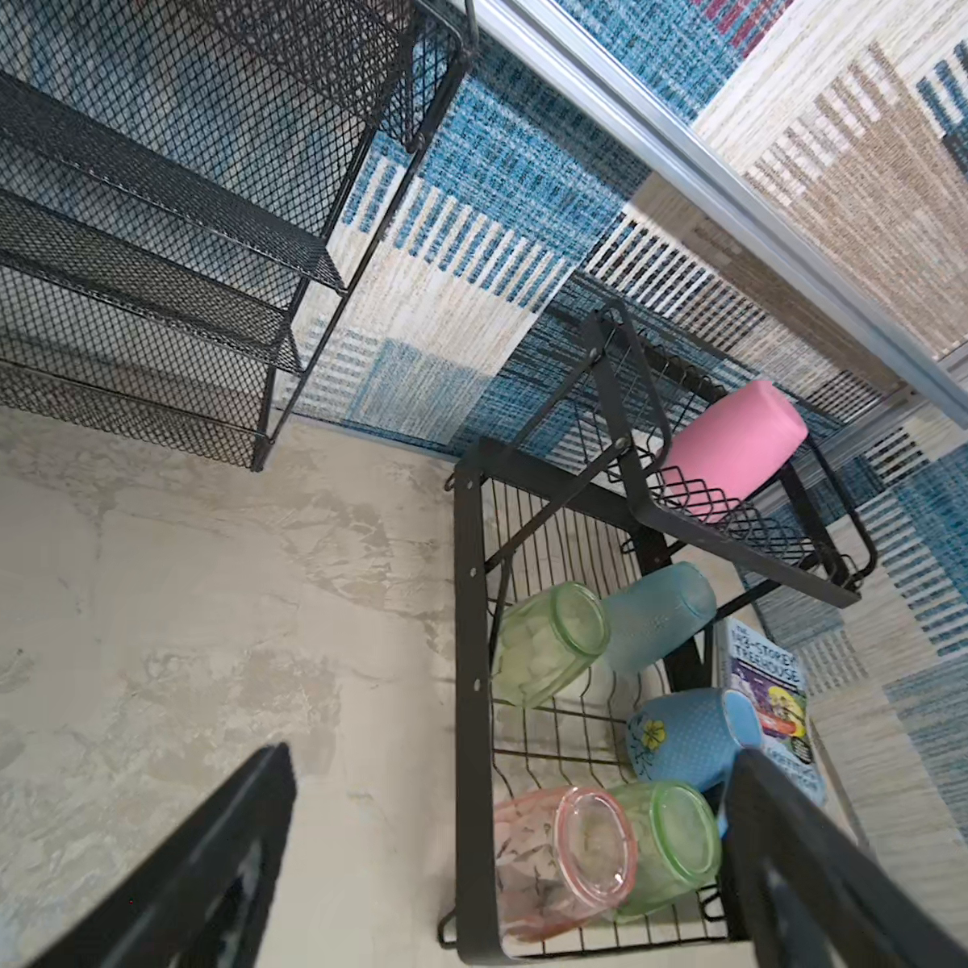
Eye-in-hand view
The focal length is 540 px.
Operator: Advance the TCP 70cm along its approach direction: would it remain short of the opaque pink cup? Format: JSON
Robot: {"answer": false}
Operator: Do I correct left or right to get aligned with the opaque pink cup? Format: JSON
Robot: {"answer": "right"}
